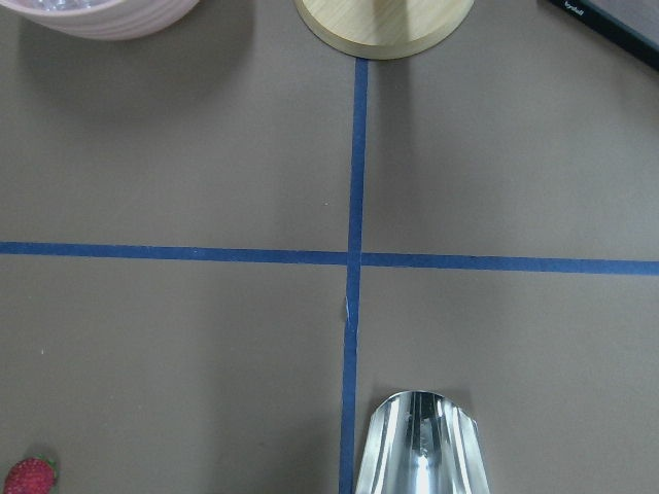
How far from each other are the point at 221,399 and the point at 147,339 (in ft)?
0.243

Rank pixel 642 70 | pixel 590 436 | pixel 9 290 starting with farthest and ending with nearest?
pixel 9 290 > pixel 642 70 > pixel 590 436

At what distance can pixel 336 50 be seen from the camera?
0.376 m

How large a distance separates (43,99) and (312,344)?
0.985 ft

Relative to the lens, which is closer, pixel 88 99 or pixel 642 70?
pixel 642 70

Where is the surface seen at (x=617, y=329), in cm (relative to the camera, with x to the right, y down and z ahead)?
(20.3, 6.0, 33.6)

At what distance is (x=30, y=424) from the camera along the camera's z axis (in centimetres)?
36.6

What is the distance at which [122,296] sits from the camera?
37.1cm

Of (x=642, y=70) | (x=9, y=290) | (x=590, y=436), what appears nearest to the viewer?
(x=590, y=436)

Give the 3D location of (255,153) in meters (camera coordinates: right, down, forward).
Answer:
(-0.059, -0.072, 0.373)

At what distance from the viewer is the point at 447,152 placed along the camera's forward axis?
1.180 ft

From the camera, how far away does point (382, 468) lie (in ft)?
1.053

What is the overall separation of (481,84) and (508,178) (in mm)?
75

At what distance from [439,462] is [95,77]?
0.396 m

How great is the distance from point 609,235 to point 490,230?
8.3 cm

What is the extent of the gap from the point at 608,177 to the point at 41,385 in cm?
45.6

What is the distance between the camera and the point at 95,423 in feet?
1.187

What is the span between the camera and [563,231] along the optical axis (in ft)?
1.136

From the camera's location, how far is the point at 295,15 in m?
0.382

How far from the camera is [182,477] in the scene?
1.154 feet

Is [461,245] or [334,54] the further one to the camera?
[334,54]

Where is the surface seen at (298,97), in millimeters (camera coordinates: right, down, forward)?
(-26, -117, 375)
